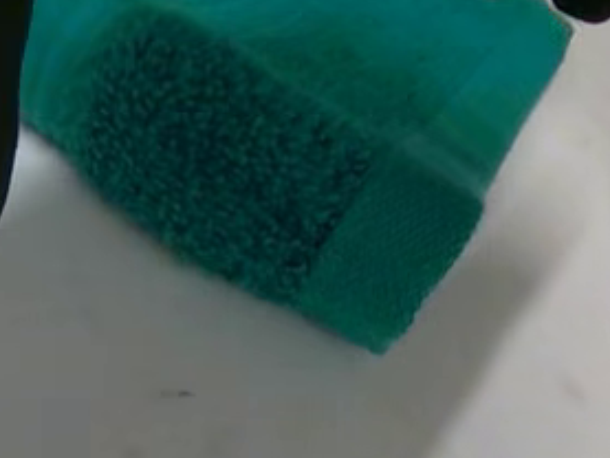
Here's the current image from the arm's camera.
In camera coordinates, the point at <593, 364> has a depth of 20.2 centimeters.
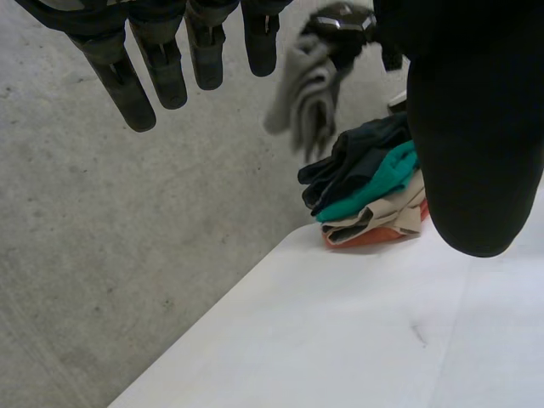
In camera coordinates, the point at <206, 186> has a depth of 83.8 centimeters.
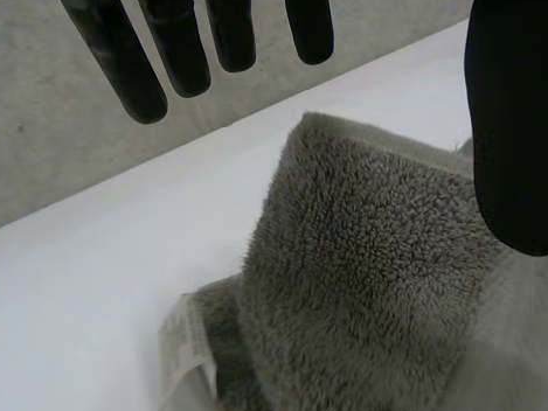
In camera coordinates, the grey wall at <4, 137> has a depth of 57.2 centimeters.
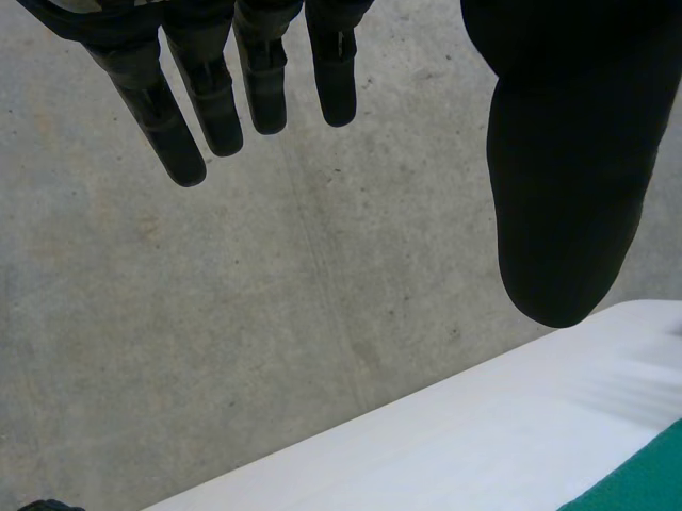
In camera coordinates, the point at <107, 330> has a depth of 62.4 centimeters.
